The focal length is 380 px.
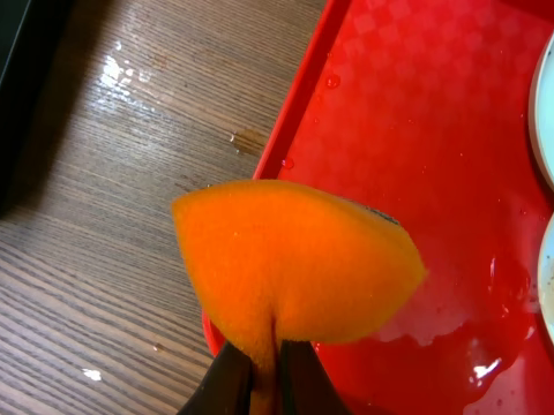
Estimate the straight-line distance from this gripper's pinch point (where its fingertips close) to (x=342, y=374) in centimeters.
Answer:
16.8

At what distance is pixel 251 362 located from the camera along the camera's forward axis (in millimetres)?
76

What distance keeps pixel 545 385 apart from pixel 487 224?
11.2cm

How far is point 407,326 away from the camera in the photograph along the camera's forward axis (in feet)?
0.789

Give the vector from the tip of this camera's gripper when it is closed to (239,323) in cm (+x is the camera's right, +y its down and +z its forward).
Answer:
(-0.6, -0.8, -1.1)

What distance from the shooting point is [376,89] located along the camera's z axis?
0.792 feet

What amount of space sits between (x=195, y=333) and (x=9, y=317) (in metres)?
0.120

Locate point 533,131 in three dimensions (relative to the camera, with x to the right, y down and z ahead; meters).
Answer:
(0.159, -0.047, 0.234)

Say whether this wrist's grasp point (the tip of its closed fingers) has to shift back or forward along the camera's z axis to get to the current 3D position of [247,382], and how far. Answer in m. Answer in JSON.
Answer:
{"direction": "back", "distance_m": 0.028}

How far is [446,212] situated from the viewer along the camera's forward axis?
24.2 cm

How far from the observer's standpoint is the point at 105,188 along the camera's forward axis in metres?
0.238

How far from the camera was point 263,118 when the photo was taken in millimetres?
241

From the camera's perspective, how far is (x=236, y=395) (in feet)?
0.197

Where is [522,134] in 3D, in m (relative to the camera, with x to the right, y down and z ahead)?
(0.159, -0.047, 0.244)

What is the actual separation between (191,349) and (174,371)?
0.69 inches

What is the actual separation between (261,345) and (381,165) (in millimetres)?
183

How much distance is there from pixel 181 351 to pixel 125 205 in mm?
100

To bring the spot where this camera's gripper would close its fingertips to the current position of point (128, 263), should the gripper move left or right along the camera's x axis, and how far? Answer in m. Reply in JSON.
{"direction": "left", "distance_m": 0.092}

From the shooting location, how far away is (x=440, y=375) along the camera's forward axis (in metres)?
0.241

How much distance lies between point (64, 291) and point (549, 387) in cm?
32.0

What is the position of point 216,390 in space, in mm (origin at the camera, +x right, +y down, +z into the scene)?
(-10, 30, 61)

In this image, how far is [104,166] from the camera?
0.238 metres
